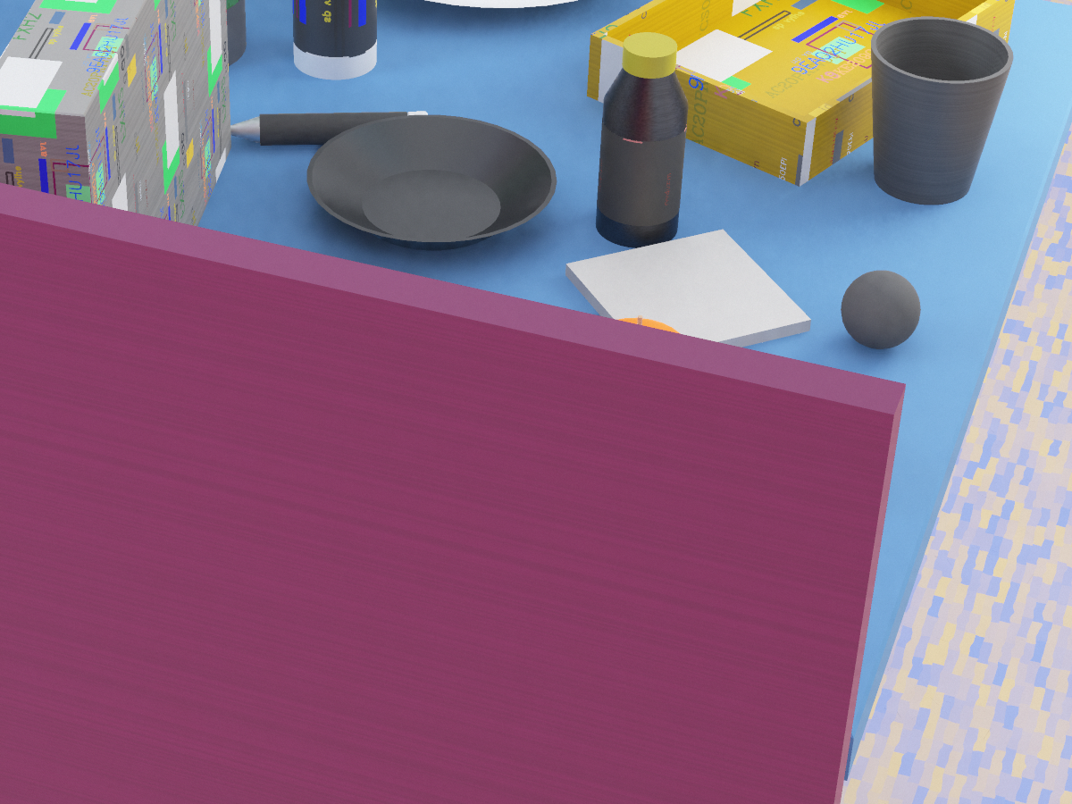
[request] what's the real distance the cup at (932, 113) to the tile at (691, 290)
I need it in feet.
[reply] 0.6 ft
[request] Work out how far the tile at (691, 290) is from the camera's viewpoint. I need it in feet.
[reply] 4.5 ft
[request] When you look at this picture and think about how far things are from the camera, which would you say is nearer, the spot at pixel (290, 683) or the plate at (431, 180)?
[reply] The spot at pixel (290, 683)
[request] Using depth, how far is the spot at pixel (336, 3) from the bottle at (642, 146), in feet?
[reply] 0.9 ft
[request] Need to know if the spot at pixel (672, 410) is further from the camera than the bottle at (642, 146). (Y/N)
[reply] N
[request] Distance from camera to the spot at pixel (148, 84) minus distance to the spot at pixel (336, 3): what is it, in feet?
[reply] -0.9 ft
